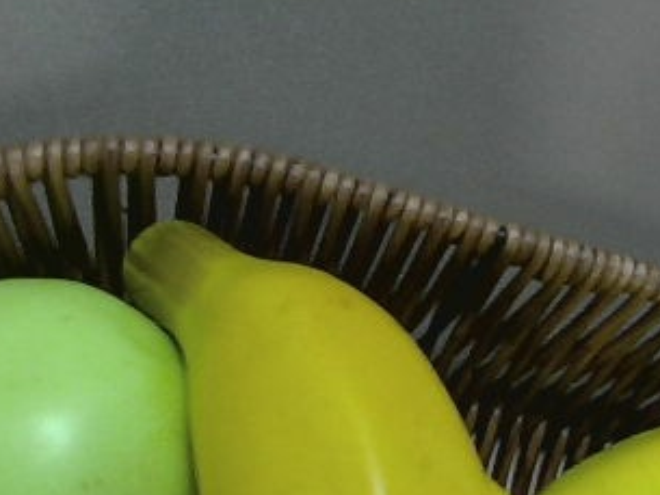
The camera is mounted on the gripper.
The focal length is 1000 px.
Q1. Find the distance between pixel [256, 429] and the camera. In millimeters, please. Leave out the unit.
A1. 134

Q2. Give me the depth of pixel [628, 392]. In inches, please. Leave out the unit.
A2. 8.6

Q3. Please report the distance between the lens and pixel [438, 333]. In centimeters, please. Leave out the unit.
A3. 21.0

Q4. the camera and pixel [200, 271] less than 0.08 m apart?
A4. no

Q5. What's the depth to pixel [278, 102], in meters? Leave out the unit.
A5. 0.225

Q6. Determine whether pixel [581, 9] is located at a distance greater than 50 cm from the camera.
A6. no

